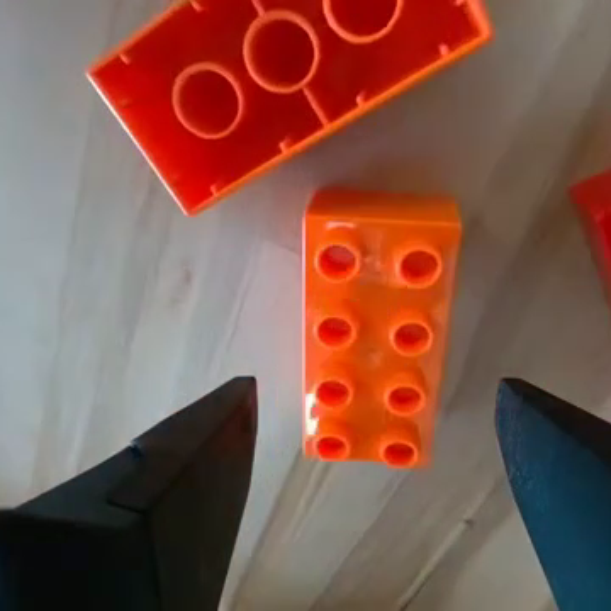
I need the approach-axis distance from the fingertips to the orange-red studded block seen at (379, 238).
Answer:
~1.3 cm.
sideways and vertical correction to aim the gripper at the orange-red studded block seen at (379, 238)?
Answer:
0.2 cm left / 3.1 cm up.
